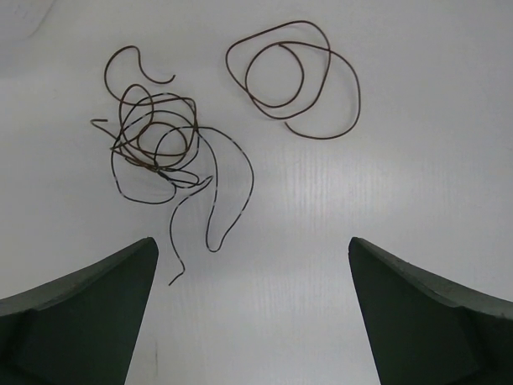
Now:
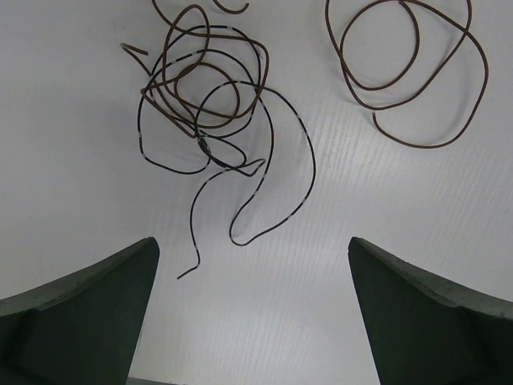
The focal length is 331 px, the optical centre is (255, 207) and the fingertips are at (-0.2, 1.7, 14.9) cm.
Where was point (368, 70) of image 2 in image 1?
[273, 95]
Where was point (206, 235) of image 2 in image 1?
[187, 251]
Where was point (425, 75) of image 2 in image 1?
[316, 86]
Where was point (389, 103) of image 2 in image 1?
[296, 112]
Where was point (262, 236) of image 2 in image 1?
[227, 235]
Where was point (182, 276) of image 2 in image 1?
[172, 282]
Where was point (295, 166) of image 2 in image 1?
[240, 176]
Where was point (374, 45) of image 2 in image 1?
[270, 77]
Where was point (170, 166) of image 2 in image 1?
[147, 200]
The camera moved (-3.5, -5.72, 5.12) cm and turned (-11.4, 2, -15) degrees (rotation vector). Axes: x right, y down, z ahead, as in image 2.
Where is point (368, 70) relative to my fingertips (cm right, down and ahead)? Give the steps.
Match in image 1: (273, 95)
Lens distortion: small
Corrected for the turn = (273, 95) rotated by (11.4, -2, 15) degrees = (303, 25)
Parallax in x = 303 - 368 = -65 px
Pixels from centre = 303 - 255 = 48 px
Depth = (focal length * move right - pixels from centre * move ahead) / parallax = (331 * (-3.5) - 48 * 5.12) / (-65) = (-1158.5 - 245.76) / (-65) = -1404.26 / (-65) = 21.6 cm
Right of the camera = (x - centre x) * depth / focal length = (368 - 255) * 21.6 / 331 = 7.4 cm
Down from the camera = (y - centre y) * depth / focal length = (70 - 207) * 21.6 / 331 = -8.9 cm
From the fingertips = (right, down, depth) - fingertips = (7.4, -8.9, 21.6) - (-0.2, 1.7, 14.9) = (7.6, -10.6, 6.7) cm
Between the fingers? no
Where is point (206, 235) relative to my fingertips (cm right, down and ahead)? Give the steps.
Match in image 1: (187, 251)
Lens distortion: small
Corrected for the turn = (187, 251) rotated by (11.4, -2, 15) degrees = (175, 165)
Parallax in y = 165 - 235 = -70 px
Pixels from centre = 165 - 207 = -42 px
Depth = (focal length * move down - pixels from centre * move ahead) / parallax = (331 * (-5.72) - (-42) * 5.12) / (-70) = (-1893.32 - (-215.04)) / (-70) = -1678.28 / (-70) = 24.0 cm
Right of the camera = (x - centre x) * depth / focal length = (206 - 255) * 24.0 / 331 = -3.6 cm
Down from the camera = (y - centre y) * depth / focal length = (235 - 207) * 24.0 / 331 = 2.0 cm
From the fingertips = (right, down, depth) - fingertips = (-3.6, 2.0, 24.0) - (-0.2, 1.7, 14.9) = (-3.4, 0.3, 9.1) cm
Between the fingers? no
